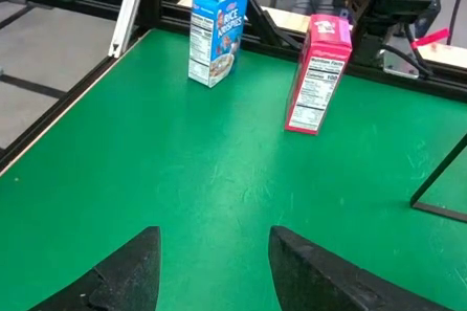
Work out how much the end effector should move sideways and vertically to point at the red box at (x=326, y=48). Measure in inches. Roughly is fine.
Answer: 5 to the right, 3 up
Quick one: fingertip distance to the blue cereal box at (x=217, y=16)? Measure in inches. Roughly is fine. Number only.
Answer: 15
How far forward, along the gripper's axis, is the red box at (x=326, y=48) from the tips of the jaws? Measure in inches. Roughly is fine. Number only.
Answer: 11
